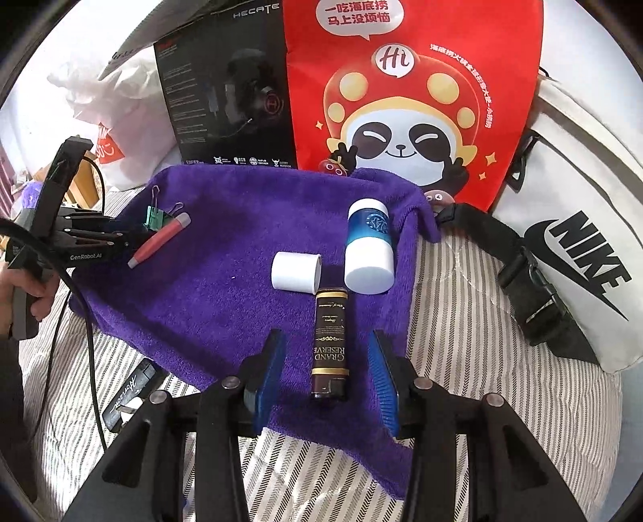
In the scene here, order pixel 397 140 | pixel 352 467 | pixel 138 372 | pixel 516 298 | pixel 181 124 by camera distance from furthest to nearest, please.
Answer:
pixel 181 124, pixel 397 140, pixel 516 298, pixel 138 372, pixel 352 467

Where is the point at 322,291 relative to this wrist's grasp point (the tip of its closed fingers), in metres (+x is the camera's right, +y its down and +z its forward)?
(-0.004, -0.023, 0.046)

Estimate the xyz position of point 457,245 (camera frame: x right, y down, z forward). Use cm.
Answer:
(13.0, -2.7, 22.1)

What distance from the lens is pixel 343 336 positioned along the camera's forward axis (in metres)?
0.154

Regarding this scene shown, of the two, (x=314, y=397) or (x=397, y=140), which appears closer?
(x=314, y=397)

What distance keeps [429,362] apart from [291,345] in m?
0.098

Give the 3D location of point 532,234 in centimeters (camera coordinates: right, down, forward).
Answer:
(20.0, -3.7, 17.6)

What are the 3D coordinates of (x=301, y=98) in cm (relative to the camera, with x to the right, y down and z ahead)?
(-2.5, -17.1, 19.8)

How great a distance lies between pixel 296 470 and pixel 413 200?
0.718ft

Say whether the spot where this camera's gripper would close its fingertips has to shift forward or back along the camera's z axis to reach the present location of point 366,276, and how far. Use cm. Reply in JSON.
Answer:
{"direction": "forward", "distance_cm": 3.7}

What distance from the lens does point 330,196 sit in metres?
0.232

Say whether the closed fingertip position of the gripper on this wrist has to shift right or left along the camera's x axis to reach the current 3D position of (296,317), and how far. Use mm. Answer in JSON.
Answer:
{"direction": "left", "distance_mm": 22}

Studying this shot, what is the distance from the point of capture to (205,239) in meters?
0.225

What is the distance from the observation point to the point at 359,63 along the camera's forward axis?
15.5 cm

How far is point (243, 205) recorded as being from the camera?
9.94 inches

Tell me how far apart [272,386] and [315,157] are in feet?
0.757

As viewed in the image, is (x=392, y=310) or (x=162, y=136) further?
(x=162, y=136)

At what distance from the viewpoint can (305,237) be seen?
0.721 ft

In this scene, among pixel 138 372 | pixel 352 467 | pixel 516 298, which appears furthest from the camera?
pixel 516 298

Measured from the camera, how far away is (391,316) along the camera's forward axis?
0.479 ft

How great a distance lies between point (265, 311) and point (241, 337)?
0.088 ft

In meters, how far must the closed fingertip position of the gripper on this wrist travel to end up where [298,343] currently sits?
0.040

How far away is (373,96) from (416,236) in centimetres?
13.1

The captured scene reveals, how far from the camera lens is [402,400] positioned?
0.069 metres

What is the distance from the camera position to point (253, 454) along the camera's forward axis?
11.8 centimetres

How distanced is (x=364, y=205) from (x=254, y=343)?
0.136 metres

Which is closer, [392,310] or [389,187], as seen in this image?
[392,310]
